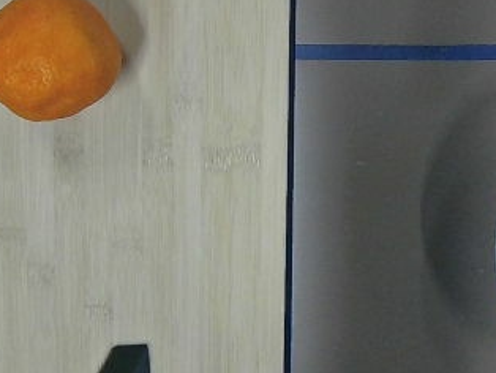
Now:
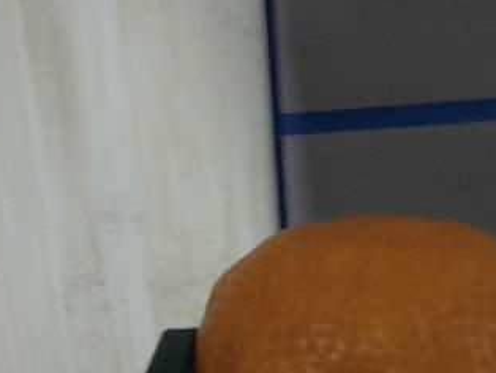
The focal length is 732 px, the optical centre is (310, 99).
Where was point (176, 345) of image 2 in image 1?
on the gripper
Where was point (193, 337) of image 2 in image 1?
on the gripper
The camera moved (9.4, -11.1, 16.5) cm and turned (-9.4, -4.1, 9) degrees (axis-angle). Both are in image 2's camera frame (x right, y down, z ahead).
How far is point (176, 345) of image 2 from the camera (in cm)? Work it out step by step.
Same point in image 1: it moves with the camera, so can't triangulate
Depth ≈ 14.4 cm
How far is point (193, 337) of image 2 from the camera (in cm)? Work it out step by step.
Same point in image 1: it moves with the camera, so can't triangulate
Depth ≈ 15.0 cm
